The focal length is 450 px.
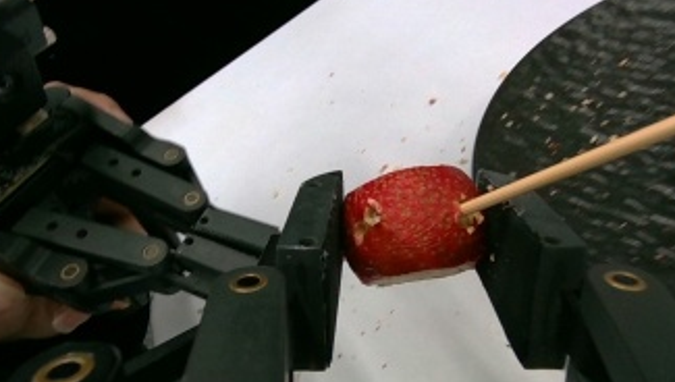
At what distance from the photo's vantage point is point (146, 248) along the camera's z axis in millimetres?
139

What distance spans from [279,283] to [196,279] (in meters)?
0.08

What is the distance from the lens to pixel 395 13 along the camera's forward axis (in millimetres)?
365

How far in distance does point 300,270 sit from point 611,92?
0.18 m

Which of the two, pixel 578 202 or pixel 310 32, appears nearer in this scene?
pixel 578 202

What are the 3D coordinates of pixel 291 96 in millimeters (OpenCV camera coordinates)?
(-36, -76, 364)

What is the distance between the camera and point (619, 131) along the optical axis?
0.571 feet

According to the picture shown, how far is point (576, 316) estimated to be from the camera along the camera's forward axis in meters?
0.07

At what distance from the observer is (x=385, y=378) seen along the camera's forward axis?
0.565 feet

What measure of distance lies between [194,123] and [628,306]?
411 mm

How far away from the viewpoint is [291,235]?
7.6 cm

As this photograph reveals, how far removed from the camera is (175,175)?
0.16m

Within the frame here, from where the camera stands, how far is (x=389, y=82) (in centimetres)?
30.6

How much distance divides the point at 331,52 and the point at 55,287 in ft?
0.96

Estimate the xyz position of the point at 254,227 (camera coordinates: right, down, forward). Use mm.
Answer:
(-26, 12, 149)

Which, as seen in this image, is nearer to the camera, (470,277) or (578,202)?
(578,202)

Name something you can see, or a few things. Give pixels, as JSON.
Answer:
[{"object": "thin wooden skewer", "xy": [646, 133]}, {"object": "black plate", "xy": [661, 270]}]

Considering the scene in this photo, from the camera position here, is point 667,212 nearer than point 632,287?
No
